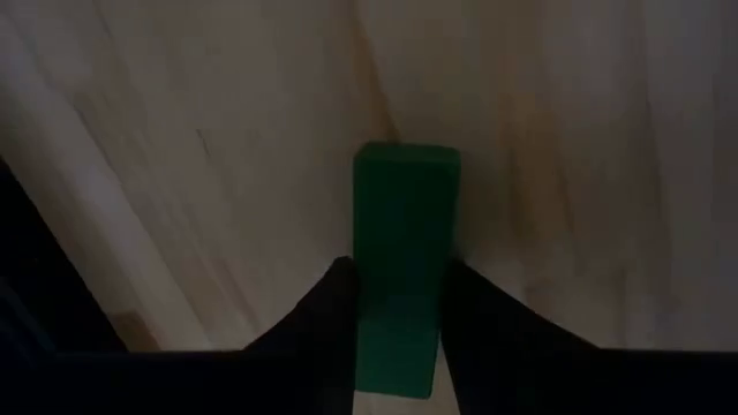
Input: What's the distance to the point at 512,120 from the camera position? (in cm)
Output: 8.3
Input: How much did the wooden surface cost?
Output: Can't tell from the photo.
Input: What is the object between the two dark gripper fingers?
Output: It is a green rectangular block.
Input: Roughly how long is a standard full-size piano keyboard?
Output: A standard 88-key piano keyboard is about 1.2 metres long.
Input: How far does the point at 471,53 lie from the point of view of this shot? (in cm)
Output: 8.0
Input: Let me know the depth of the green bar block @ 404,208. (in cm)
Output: 8.4
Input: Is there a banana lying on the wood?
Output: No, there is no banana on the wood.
